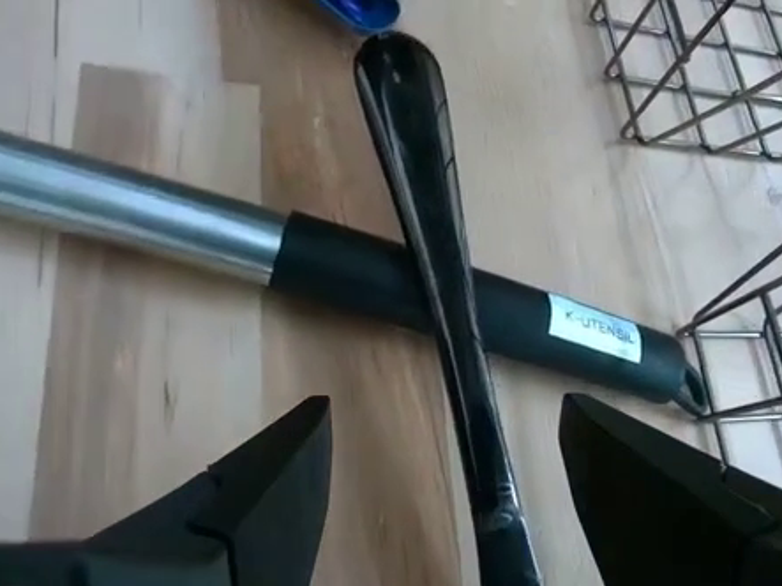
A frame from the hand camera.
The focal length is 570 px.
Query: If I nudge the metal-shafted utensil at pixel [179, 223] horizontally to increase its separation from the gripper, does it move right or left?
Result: left
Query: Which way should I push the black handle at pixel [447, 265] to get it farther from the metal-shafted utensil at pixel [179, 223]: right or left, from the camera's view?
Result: right
